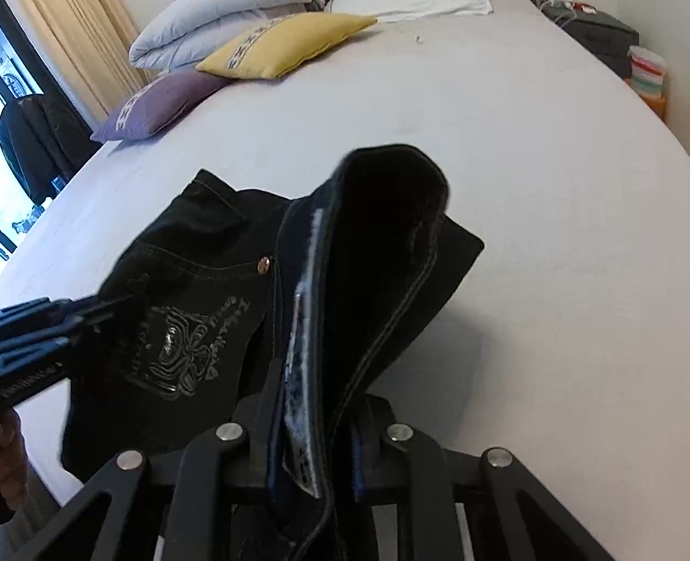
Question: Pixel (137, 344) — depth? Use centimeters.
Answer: 18.0 centimeters

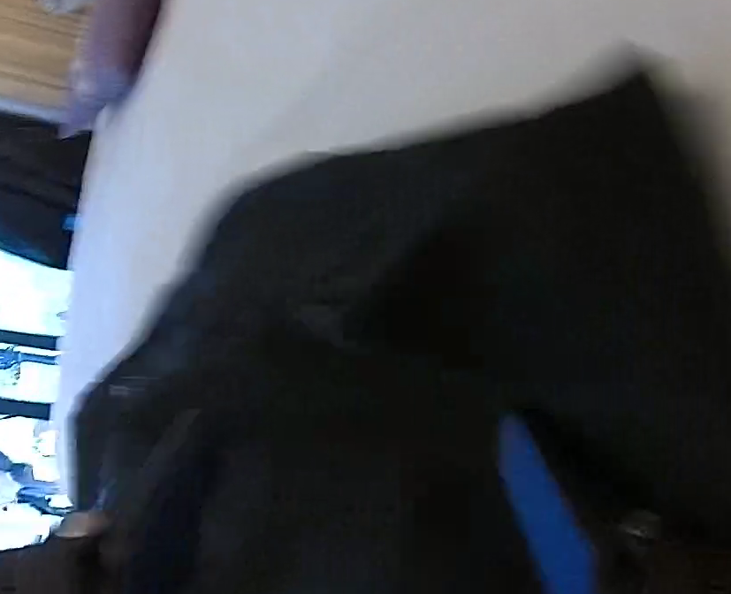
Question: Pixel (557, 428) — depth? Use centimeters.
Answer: 9.7 centimeters

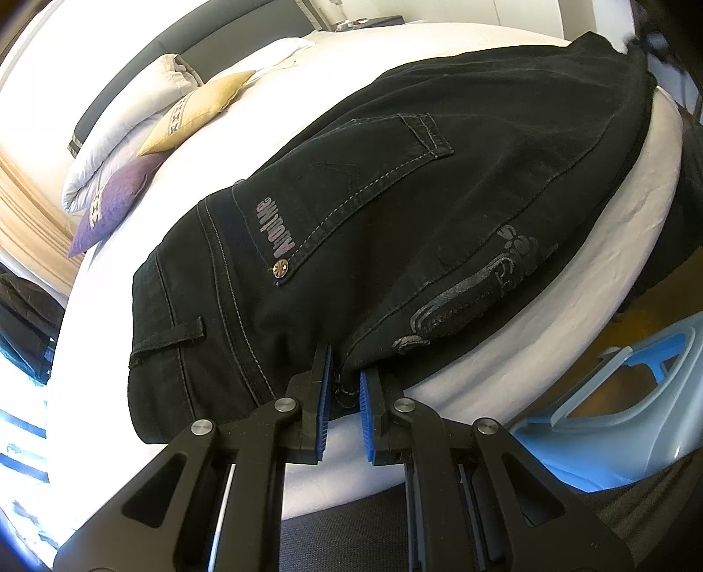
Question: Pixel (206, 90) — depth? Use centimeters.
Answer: 65.2 centimeters

